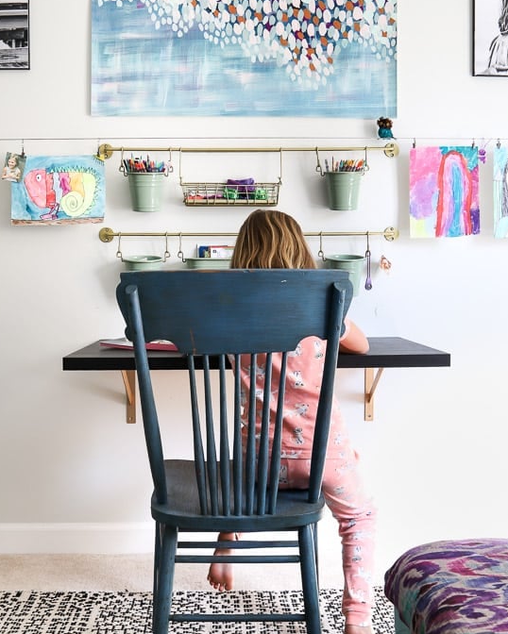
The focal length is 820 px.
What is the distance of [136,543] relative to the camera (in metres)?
2.60

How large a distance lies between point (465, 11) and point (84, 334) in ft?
5.07

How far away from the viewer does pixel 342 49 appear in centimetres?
254

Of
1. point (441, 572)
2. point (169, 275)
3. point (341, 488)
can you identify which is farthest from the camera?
point (341, 488)

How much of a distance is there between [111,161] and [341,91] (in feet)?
2.42

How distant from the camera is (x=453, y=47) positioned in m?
2.57

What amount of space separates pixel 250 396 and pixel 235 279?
232 mm

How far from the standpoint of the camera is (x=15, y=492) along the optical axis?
8.57 feet

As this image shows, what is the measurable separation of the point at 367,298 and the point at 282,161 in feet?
1.64

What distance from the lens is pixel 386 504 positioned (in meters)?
2.63

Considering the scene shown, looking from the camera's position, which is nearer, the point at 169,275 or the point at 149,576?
the point at 169,275

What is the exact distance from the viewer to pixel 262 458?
5.16ft

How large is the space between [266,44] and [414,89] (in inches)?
18.8

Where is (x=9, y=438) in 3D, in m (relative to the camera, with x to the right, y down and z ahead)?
(-0.77, 0.39, 2.61)

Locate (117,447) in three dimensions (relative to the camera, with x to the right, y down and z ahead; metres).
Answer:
(-0.43, 0.42, 2.61)

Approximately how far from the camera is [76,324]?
258cm

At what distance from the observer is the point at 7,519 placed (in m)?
2.62

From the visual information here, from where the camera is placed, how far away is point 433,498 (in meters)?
2.64

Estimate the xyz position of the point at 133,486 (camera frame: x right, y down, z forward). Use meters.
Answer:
(-0.38, 0.54, 2.61)

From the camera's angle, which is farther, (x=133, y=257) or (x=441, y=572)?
(x=133, y=257)

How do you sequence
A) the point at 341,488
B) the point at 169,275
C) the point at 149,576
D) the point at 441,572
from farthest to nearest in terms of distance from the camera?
the point at 149,576
the point at 341,488
the point at 169,275
the point at 441,572

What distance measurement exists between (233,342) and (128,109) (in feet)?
4.20

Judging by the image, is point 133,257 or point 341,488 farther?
point 133,257
